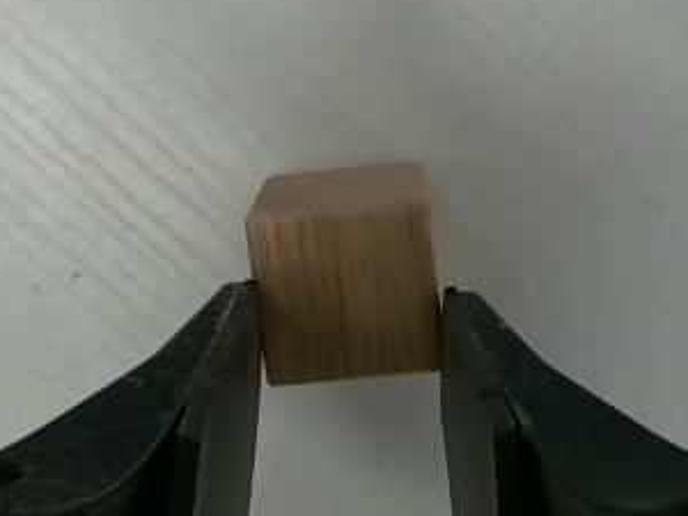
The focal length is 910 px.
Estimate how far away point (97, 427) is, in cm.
8.7
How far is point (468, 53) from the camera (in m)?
0.166
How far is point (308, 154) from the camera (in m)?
0.170
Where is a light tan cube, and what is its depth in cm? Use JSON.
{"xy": [345, 267], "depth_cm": 14.3}
